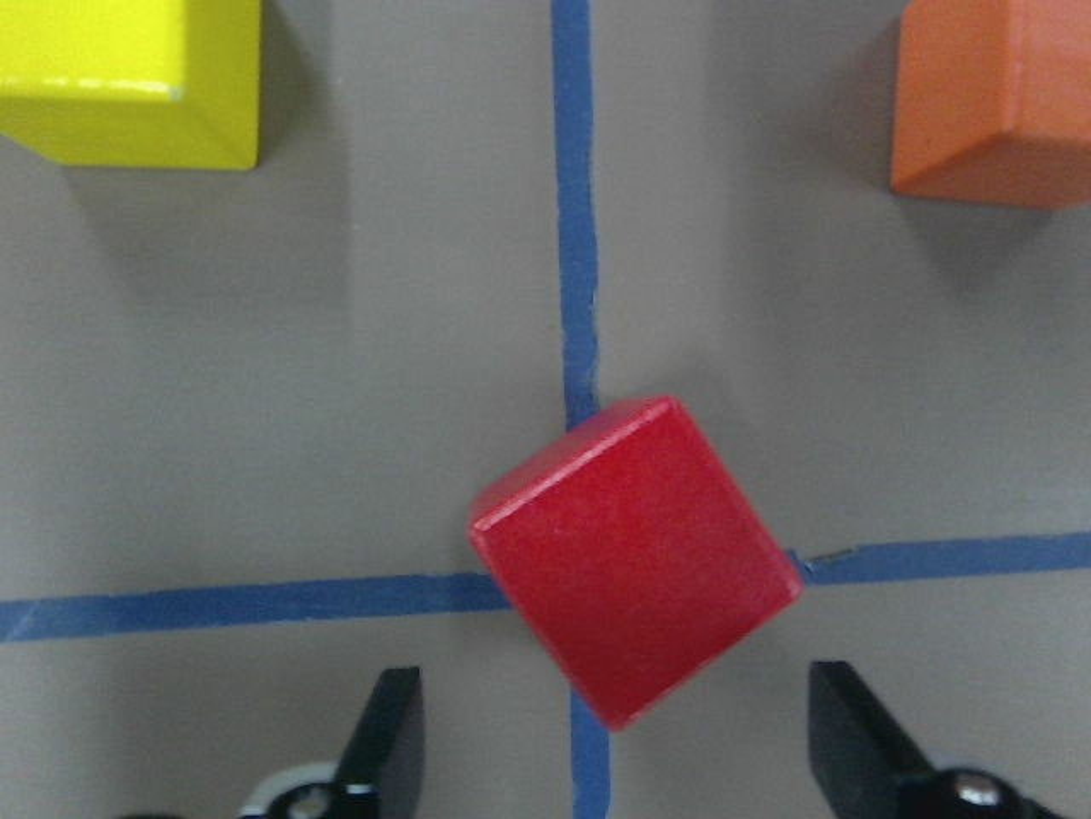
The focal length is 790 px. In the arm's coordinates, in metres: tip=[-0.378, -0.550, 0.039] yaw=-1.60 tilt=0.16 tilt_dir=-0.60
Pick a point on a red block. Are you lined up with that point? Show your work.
Red block: at (634, 557)
Spot straight below the gripper: (611, 696)
Offset right in the image ≈ 0.004 m
Offset up in the image ≈ 0.029 m
Image right, in the arm's axes = (cos(yaw), sin(yaw)) = (cos(-1.60), sin(-1.60)) = (-0.029, -1.000)
Image up, in the arm's axes = (-sin(yaw), cos(yaw)) = (1.000, -0.029)
Move = offset right × image right + offset up × image up = 0.004 × (-0.029, -1.000) + 0.029 × (1.000, -0.029) = (0.029, -0.005) m
Goal = tip + move = (-0.378, -0.550) + (0.029, -0.005) = (-0.349, -0.555) m
Length of the move = √(0.029² + (-0.005)²) = 0.029 m
Lined up (within 0.02 m)? 0.029 ≥ 0.02, so no
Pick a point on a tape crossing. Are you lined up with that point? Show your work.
Tape crossing: at (464, 592)
Spot straight below the gripper: (611, 696)
Offset right in the image ≈ -0.030 m
Offset up in the image ≈ 0.013 m
Image right, in the arm's axes = (cos(yaw), sin(yaw)) = (cos(-1.60), sin(-1.60)) = (-0.029, -1.000)
Image up, in the arm's axes = (-sin(yaw), cos(yaw)) = (1.000, -0.029)
Move = offset right × image right + offset up × image up = -0.030 × (-0.029, -1.000) + 0.013 × (1.000, -0.029) = (0.014, 0.030) m
Goal = tip + move = (-0.378, -0.550) + (0.014, 0.030) = (-0.364, -0.520) m
Length of the move = √(0.014² + 0.030²) = 0.033 m
Lined up (within 0.02 m)? 0.033 ≥ 0.02, so no
